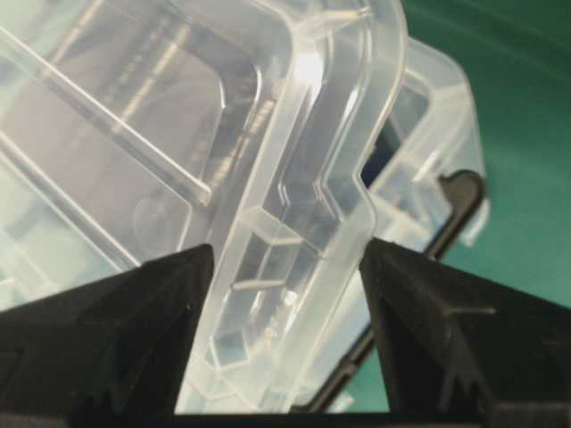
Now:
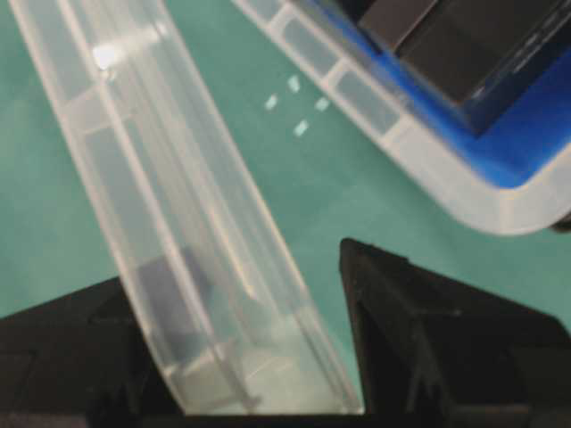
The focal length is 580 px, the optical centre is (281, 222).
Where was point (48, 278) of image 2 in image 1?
out of view
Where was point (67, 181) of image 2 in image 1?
out of view
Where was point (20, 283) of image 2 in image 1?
out of view
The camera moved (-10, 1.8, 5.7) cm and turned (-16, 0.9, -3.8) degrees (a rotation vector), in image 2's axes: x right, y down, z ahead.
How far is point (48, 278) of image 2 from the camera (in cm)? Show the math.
Same point in image 1: out of view, so can't triangulate
Estimated depth ≈ 47.0 cm
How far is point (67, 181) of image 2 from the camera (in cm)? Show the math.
Same point in image 1: out of view, so can't triangulate
Estimated depth ≈ 45.9 cm
